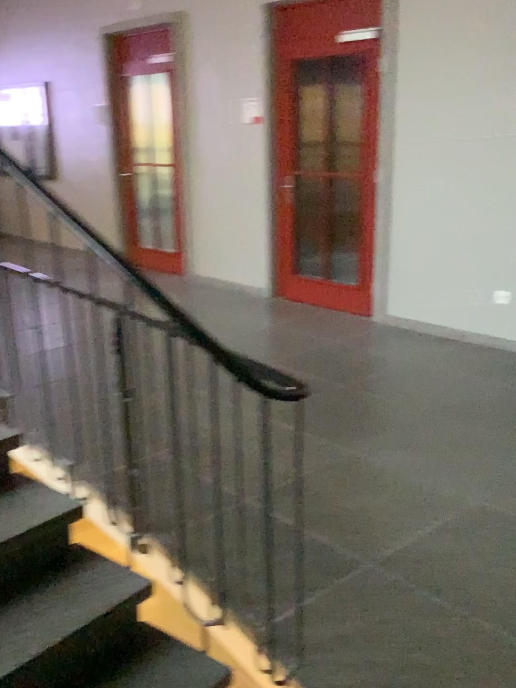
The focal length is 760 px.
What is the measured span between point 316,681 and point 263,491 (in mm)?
653

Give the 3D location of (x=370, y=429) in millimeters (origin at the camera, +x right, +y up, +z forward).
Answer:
(578, -443, 3865)

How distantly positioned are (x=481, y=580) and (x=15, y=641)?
155cm

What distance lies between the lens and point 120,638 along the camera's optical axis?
82.3 inches

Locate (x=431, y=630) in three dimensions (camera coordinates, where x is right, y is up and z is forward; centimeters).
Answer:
(54, -90, 233)

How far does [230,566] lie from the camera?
267 cm

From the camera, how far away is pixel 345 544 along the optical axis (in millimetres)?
2829

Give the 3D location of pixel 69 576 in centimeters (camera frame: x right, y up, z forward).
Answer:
(-55, -68, 219)

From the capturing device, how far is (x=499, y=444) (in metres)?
3.67

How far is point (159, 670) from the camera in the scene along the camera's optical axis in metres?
1.98

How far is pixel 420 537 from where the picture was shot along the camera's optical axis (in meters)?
2.87

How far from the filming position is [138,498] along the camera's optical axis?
10.1 ft

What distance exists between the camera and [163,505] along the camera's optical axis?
3080 mm

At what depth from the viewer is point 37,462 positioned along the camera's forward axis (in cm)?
367
